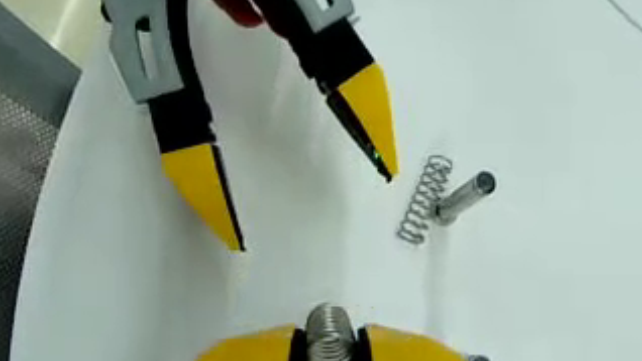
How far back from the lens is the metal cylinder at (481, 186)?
Maybe 187 millimetres.
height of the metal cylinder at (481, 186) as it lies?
Its top is 58 millimetres up.
